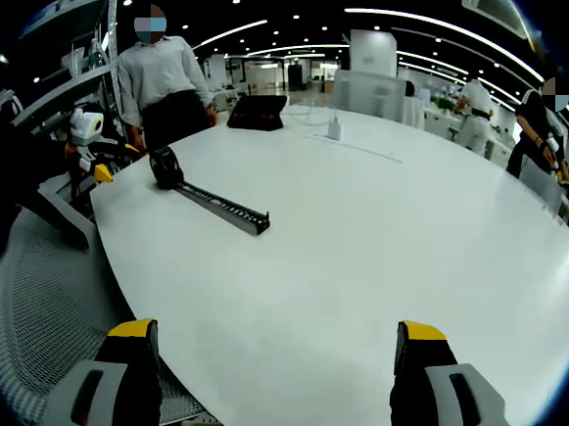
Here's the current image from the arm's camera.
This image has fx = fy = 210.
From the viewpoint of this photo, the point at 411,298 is one hundred seventy-two millimetres away.
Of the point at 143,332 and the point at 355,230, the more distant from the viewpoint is the point at 355,230.
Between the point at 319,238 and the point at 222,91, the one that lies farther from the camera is the point at 222,91.
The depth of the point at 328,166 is four hundred four millimetres.
